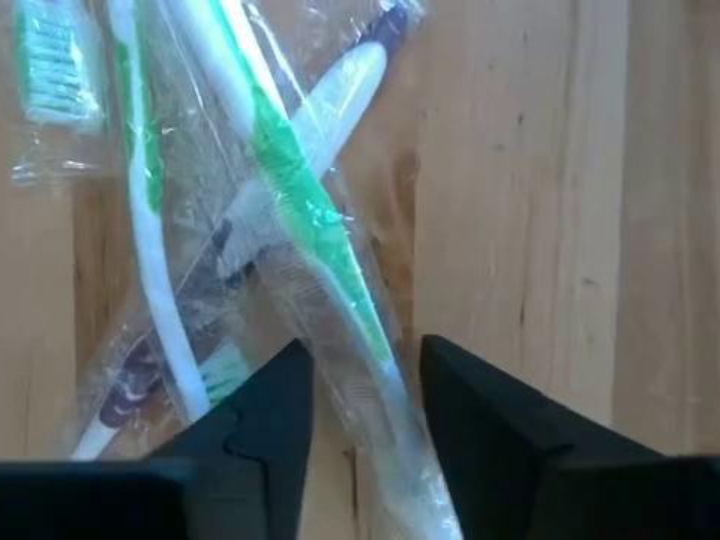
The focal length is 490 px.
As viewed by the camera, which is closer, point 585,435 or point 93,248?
point 585,435

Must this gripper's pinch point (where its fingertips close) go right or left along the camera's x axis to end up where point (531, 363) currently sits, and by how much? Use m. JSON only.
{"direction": "right", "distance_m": 0.036}

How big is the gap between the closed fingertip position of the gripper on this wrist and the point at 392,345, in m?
0.006

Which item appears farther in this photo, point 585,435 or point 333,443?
point 333,443

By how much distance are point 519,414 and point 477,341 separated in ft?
0.148

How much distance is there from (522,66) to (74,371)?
0.442 feet

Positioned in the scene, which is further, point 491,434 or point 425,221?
point 425,221

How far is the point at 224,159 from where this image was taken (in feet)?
0.363

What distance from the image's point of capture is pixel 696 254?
0.108 m

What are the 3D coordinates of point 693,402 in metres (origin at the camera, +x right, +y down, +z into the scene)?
(0.072, 0.029, 0.109)

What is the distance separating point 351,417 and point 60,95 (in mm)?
106

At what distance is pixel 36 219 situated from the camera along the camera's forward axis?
0.124 m

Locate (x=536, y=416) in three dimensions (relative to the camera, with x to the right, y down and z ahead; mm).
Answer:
(24, 20, 69)

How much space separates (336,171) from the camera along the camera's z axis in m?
0.113

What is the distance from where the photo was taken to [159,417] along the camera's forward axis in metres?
0.119

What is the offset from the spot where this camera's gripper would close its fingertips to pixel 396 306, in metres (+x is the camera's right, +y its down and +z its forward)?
(0.005, -0.010, 0.005)

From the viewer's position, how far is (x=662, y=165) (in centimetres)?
10.8

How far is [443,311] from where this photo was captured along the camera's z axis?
0.375 feet

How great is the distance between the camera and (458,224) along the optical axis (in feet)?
0.371

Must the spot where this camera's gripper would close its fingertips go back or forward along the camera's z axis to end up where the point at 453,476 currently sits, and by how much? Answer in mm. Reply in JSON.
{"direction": "back", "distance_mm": 23}

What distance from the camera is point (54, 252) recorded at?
0.406 feet

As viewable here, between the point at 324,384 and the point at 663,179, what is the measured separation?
0.087m

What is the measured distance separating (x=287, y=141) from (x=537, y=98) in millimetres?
56

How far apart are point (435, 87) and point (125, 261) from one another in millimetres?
87

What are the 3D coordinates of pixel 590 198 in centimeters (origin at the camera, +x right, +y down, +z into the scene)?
(5.0, -1.6, 11.0)
